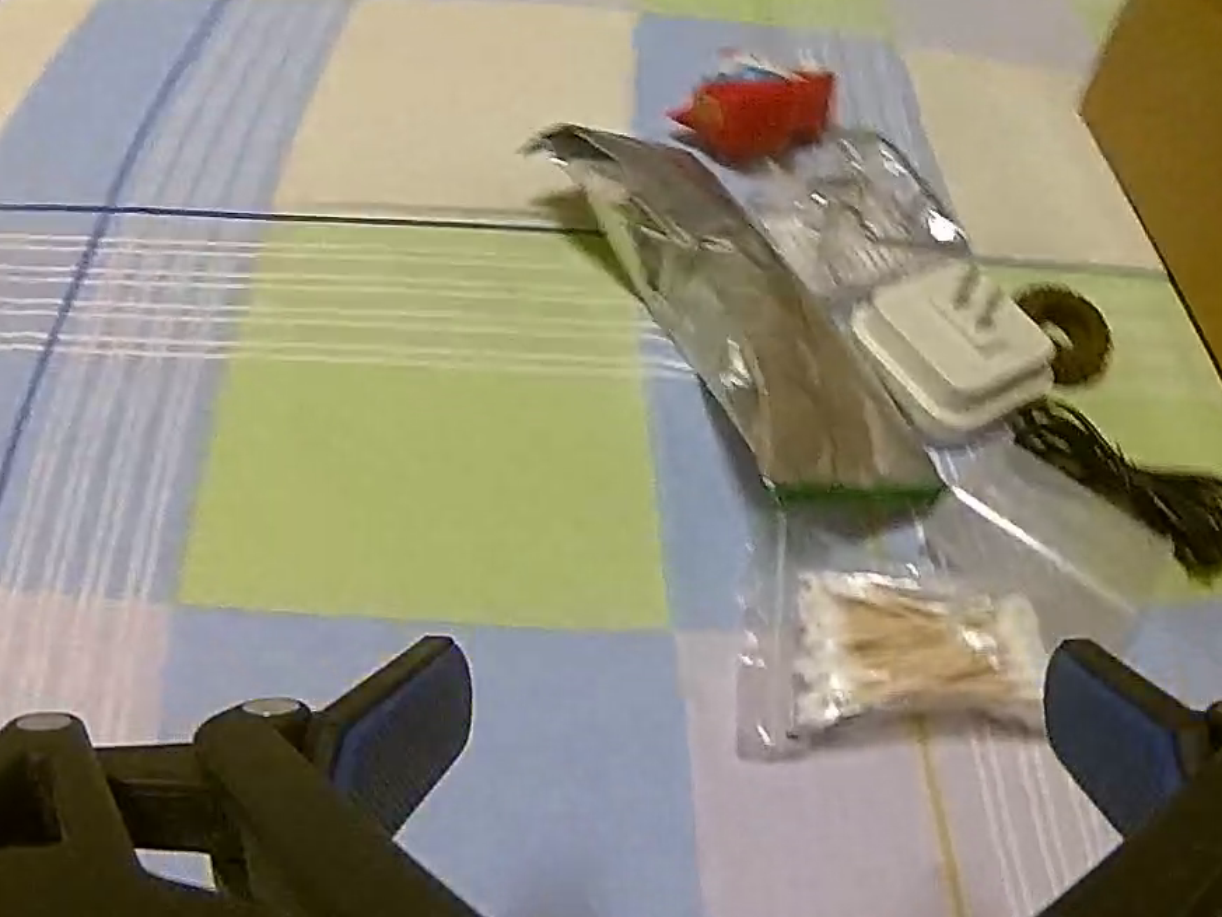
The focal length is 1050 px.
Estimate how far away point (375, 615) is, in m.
0.280
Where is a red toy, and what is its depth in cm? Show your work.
Position in the image: (743, 115)
Endpoints: (741, 165), (761, 61)
Span in the image = sqrt((761 - 741)^2 + (165 - 61)^2) = 106 px
Actual span ≈ 4.6 cm
Distance = focal length * actual span / span in the image = 1050 * 4.6 / 106 = 45.6 cm
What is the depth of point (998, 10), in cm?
60.8
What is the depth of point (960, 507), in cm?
34.2
